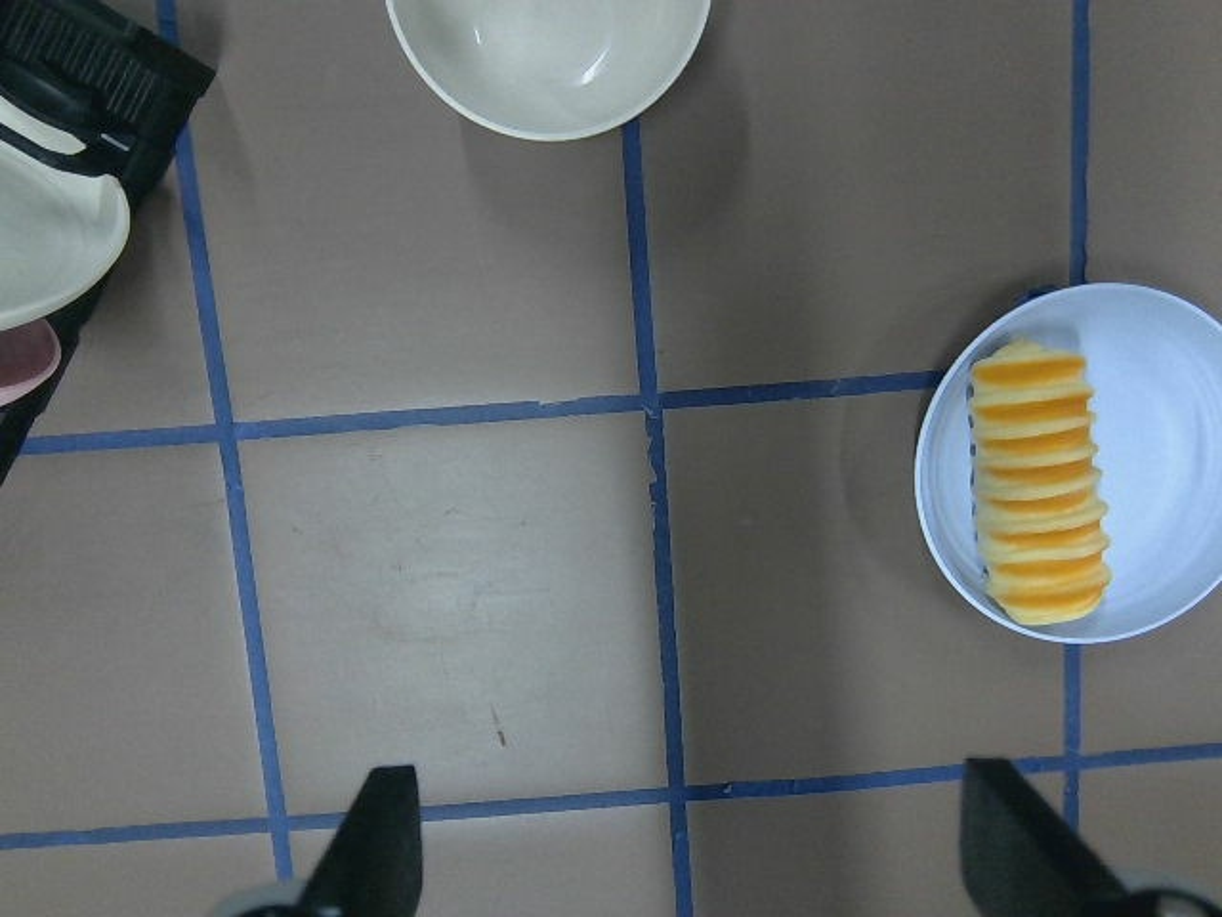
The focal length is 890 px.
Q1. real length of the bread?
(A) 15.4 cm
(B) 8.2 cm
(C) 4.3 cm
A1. A

